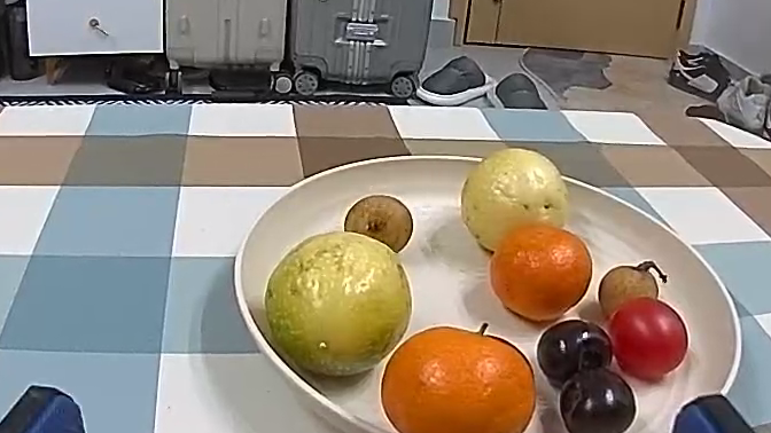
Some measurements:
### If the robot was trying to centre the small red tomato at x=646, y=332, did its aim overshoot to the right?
No.

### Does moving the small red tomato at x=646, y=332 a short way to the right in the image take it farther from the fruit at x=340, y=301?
Yes.

